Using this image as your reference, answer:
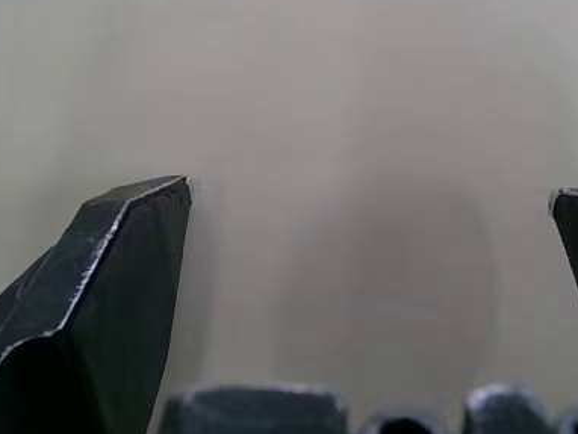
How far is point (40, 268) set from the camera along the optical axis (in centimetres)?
6.7

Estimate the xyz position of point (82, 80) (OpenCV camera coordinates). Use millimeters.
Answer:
(-39, -26, 115)

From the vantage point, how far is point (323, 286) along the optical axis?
0.347 feet

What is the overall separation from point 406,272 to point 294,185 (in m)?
0.026

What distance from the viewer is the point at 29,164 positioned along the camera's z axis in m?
0.109

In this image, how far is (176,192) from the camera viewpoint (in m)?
0.090

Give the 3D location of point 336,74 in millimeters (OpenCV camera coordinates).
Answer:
(10, -29, 121)

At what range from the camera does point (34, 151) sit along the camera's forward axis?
0.110m

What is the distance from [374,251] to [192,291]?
3.3cm

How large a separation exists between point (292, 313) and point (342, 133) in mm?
36

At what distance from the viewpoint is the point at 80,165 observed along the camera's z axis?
109mm

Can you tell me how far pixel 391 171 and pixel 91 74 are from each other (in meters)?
0.061

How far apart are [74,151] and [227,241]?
0.032 meters

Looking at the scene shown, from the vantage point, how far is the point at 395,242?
109mm

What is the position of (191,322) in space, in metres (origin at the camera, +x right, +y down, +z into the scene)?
(-0.016, 0.017, 0.101)

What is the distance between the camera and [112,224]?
0.238 ft

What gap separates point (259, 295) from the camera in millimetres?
104
